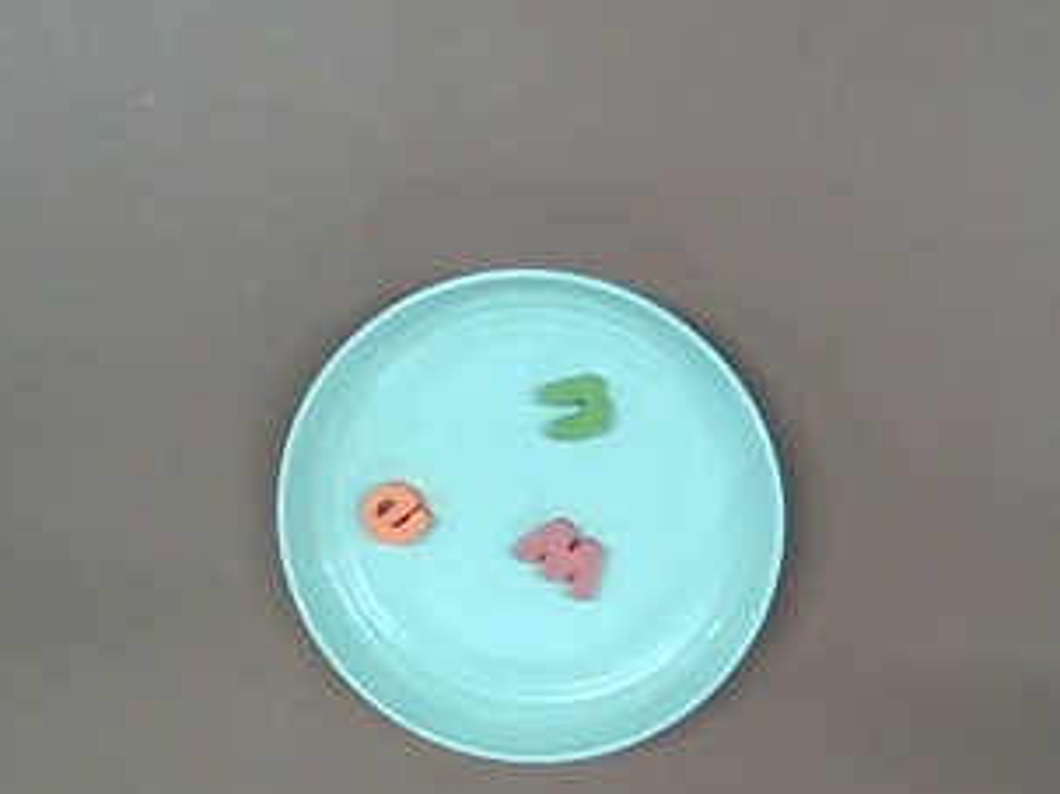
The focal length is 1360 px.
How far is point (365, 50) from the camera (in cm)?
52.2
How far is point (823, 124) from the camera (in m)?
0.522
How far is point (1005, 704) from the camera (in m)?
0.563
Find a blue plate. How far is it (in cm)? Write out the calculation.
Location: (536, 400)
Edges: (278, 515), (781, 515)
Size in pixels = 781 − 278 = 503 px
True size ≈ 19.8 cm
Depth = focal length × true size / size in pixels = 1360 × 19.8 / 503 = 53.5 cm
